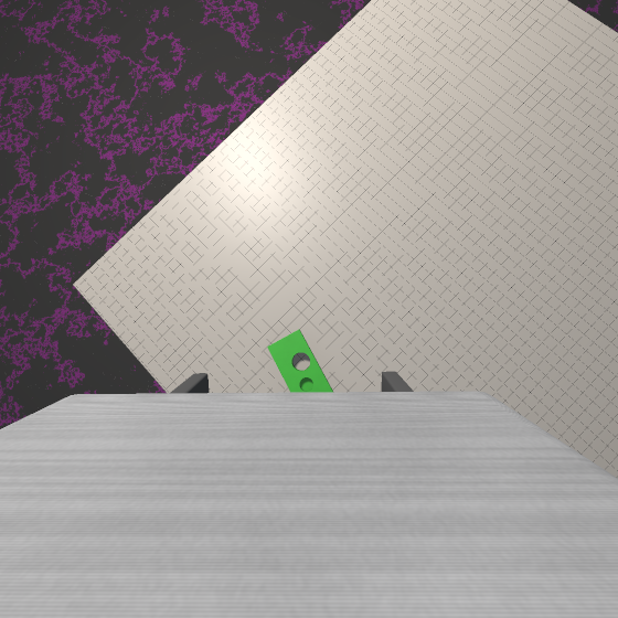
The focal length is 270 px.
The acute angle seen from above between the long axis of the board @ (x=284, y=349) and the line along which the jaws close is 62°.
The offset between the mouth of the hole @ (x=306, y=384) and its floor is 0.9 cm.
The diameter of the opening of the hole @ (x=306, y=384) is 2.5 cm.
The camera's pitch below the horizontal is 82°.
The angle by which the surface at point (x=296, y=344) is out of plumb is 90°.
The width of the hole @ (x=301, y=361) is 3.3 cm.
